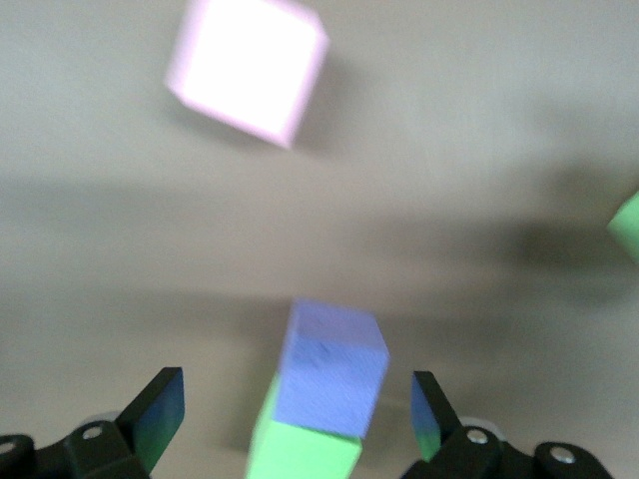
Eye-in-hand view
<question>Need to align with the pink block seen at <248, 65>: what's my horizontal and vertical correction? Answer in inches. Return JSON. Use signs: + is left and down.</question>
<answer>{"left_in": 1.1, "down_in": -5.9}</answer>
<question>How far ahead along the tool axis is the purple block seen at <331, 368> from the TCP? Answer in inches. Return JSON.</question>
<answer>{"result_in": 2.6}</answer>
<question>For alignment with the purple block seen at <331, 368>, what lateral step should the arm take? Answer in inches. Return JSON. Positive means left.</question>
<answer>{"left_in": -0.6}</answer>
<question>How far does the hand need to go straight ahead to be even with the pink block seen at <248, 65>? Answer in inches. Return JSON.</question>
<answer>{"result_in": 1.7}</answer>
